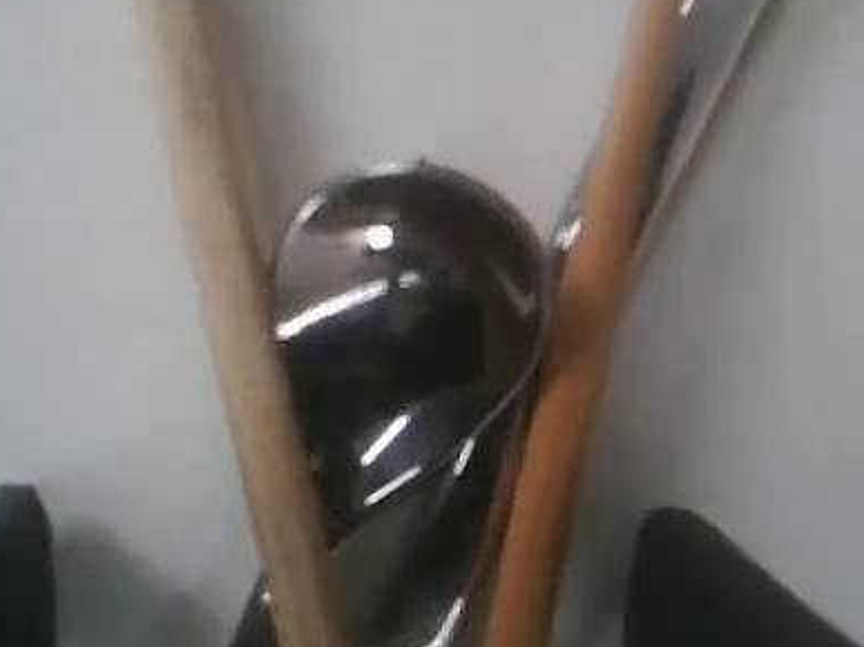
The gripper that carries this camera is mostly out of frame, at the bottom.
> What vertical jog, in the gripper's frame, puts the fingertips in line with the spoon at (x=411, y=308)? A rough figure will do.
up 4 centimeters
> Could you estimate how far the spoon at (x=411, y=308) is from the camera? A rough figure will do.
around 10 centimeters
